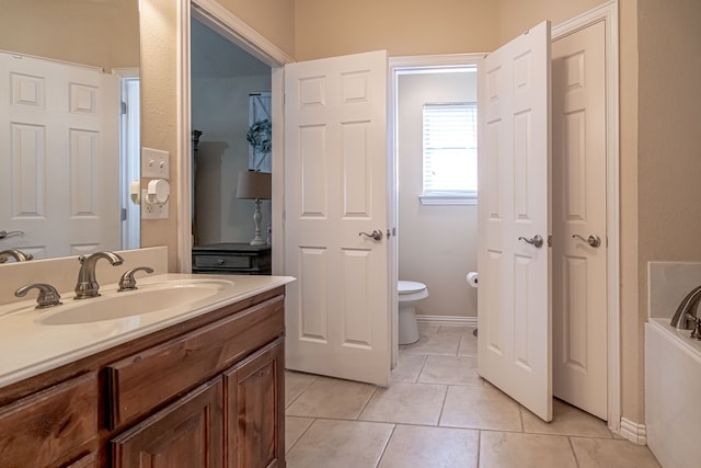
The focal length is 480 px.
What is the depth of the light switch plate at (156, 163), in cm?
190.2
